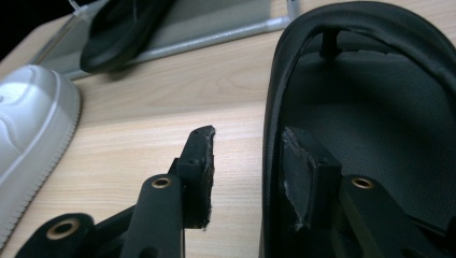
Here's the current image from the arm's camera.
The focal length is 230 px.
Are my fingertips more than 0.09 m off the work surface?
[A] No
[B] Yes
A
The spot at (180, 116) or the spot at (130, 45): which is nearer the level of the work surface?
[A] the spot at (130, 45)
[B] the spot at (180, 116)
B
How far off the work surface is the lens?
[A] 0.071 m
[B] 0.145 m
B
